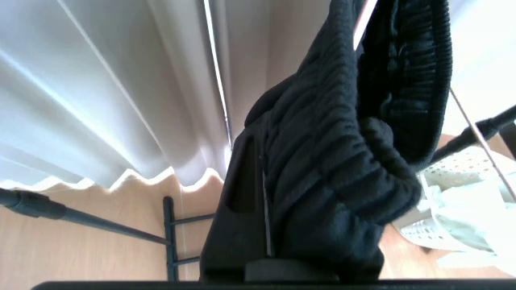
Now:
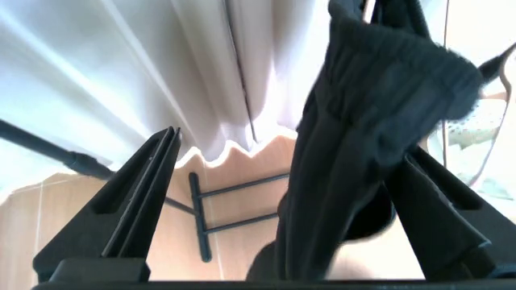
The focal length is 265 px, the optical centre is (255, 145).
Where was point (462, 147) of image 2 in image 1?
[441, 189]
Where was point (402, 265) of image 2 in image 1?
out of view
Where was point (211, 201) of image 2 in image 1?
[185, 230]
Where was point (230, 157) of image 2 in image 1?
[209, 184]
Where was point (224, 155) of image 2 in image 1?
[202, 181]
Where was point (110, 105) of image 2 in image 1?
[82, 124]
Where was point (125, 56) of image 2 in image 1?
[101, 77]
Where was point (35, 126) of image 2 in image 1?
out of view
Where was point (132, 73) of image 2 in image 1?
[108, 94]
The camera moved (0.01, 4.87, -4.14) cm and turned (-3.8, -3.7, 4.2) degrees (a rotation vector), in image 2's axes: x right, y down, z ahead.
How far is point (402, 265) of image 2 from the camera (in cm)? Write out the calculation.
Match in image 1: out of view, so can't triangulate
Depth ≈ 109.1 cm
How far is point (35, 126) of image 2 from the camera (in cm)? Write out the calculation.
Match in image 1: out of view, so can't triangulate
Depth ≈ 82.2 cm
